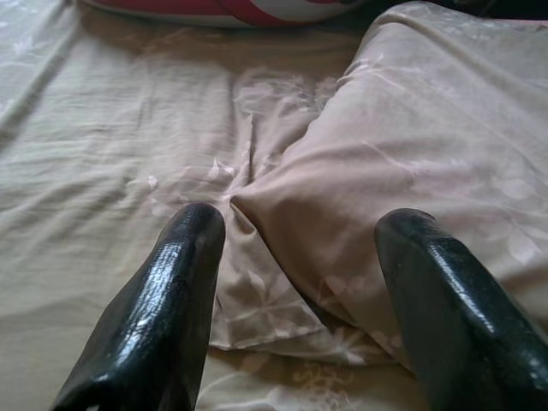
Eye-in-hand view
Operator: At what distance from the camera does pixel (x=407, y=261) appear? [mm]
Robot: 84 mm
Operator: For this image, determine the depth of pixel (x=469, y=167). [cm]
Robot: 30.1 cm
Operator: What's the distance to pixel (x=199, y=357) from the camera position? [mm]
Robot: 74 mm
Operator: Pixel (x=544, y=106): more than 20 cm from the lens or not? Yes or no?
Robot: yes
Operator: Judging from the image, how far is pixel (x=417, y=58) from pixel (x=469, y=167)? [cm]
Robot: 22.2 cm
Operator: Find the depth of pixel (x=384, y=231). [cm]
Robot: 10.1 cm
